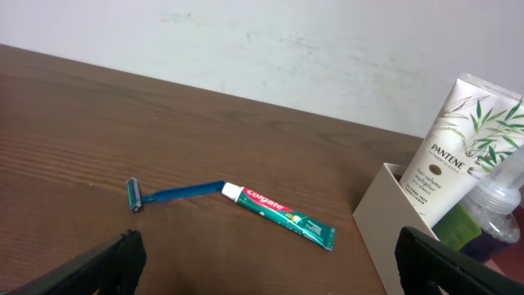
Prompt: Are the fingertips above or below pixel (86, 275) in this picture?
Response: above

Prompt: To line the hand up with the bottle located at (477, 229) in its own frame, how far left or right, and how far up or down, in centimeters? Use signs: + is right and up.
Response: (+20.8, -11.1)

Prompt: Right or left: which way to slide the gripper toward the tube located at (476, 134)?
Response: right

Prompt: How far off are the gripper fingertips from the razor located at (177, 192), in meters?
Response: 0.252

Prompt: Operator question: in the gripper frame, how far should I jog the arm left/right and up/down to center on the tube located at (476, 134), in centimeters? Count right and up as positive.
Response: (+19.0, -2.0)

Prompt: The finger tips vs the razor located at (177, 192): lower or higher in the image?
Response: lower

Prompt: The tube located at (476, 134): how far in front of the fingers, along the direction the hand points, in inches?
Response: 5.8

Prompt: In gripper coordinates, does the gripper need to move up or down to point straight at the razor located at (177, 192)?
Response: down

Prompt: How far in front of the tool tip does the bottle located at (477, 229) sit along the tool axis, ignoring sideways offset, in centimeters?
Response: 12.6

